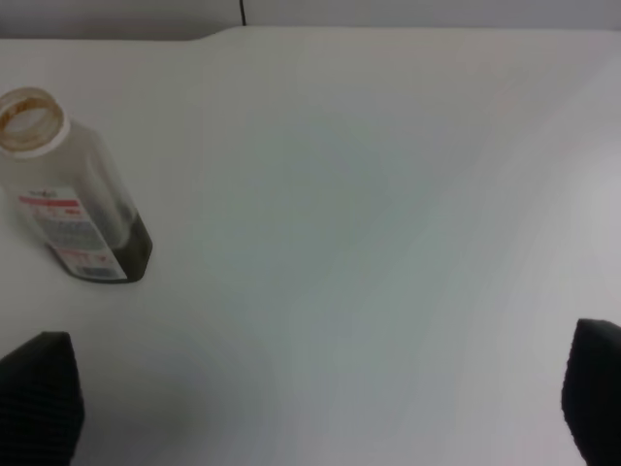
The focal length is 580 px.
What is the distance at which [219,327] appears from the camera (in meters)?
0.377

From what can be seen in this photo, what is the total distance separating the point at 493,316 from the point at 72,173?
26.3 cm

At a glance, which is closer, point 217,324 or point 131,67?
point 217,324

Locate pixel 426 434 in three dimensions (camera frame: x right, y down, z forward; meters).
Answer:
(0.067, 0.112, 0.333)

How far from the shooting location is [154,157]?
1.535ft

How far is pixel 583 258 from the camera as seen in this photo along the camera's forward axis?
0.397 metres

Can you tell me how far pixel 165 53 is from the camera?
1.787 feet

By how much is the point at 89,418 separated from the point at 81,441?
0.013m

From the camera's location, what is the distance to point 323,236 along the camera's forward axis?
1.364 feet

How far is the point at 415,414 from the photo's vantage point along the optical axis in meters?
0.340

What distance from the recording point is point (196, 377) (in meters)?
0.358

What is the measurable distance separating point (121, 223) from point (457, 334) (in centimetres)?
21.7

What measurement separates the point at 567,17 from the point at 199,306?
426 millimetres

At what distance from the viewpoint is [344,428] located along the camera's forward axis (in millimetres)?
336

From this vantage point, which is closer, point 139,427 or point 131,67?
point 139,427

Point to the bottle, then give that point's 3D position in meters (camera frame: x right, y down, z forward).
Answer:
(73,210), at (-0.130, -0.015, 0.325)

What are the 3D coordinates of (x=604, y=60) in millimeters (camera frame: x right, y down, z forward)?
(258, -153, 514)

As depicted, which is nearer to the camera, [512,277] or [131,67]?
[512,277]
